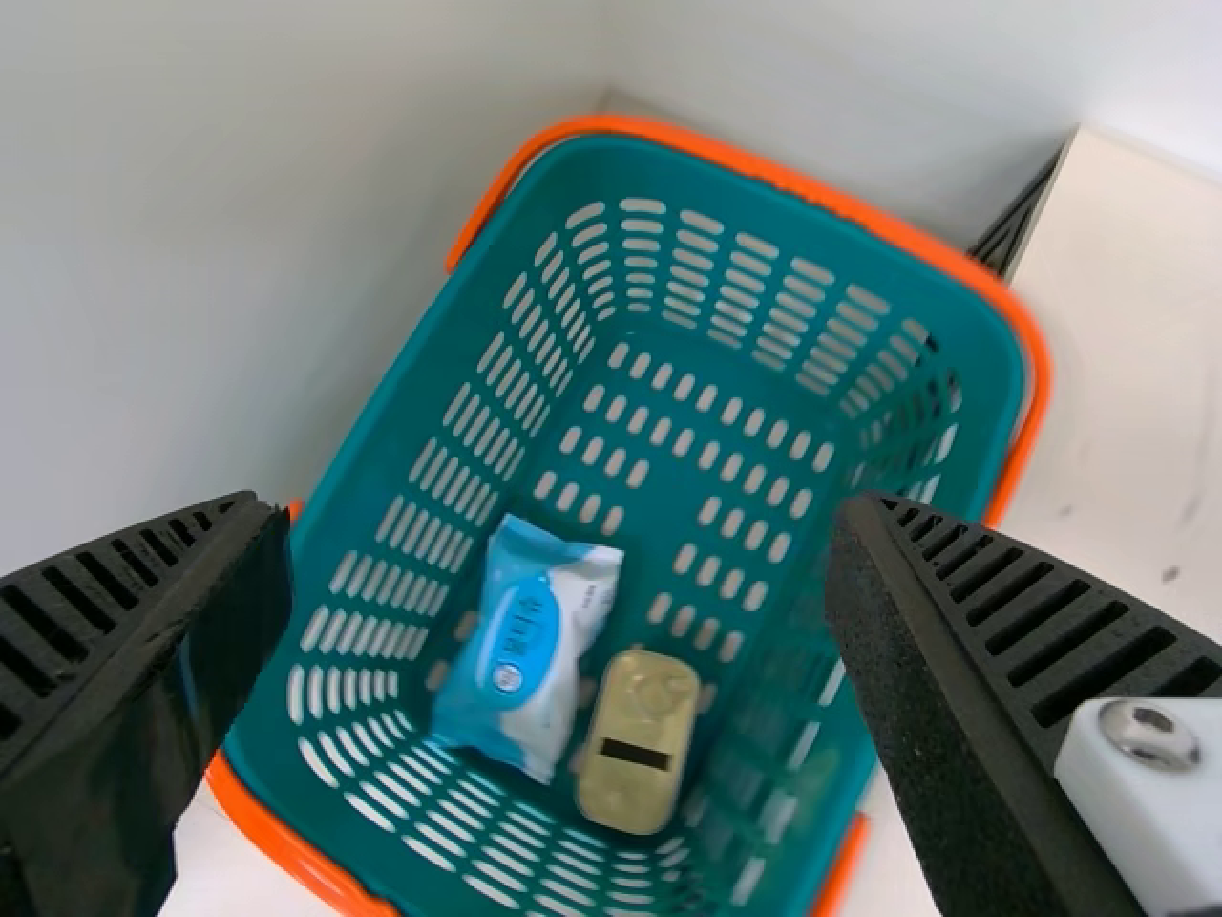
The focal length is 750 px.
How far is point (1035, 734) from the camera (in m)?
0.069
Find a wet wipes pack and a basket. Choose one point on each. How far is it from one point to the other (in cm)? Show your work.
Wet wipes pack: pixel (506, 702), depth ≈ 43.9 cm
Basket: pixel (676, 348), depth ≈ 54.5 cm
Gap across the image ≈ 24.7 cm
Depth gap = 54.5 - 43.9 = 10.6 cm
Distance = sqrt(gap across the image^2 + depth gap^2) = sqrt(24.7^2 + 10.6^2) = 26.9 cm
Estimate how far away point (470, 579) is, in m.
0.502
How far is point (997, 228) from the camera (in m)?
0.493
